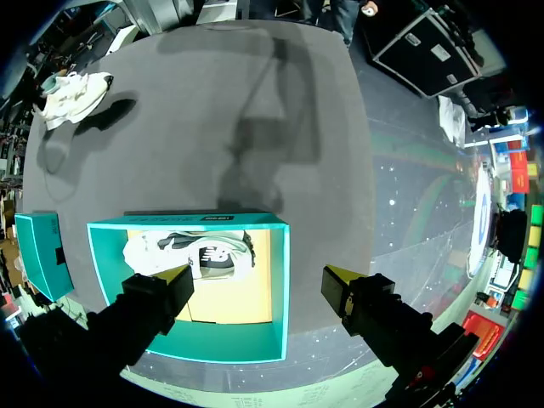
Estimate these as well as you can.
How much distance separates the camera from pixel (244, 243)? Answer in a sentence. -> From the viewpoint of this photo, pixel (244, 243) is 12.3 in away.
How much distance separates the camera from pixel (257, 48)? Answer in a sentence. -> From the viewpoint of this photo, pixel (257, 48) is 14.2 in away.
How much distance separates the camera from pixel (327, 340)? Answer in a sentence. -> From the viewpoint of this photo, pixel (327, 340) is 33.7 in away.
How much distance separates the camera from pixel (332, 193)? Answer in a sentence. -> From the viewpoint of this photo, pixel (332, 193) is 16.0 in away.
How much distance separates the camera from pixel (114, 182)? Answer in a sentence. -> From the viewpoint of this photo, pixel (114, 182) is 13.4 in away.
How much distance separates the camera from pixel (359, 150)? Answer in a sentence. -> From the viewpoint of this photo, pixel (359, 150) is 16.2 in away.
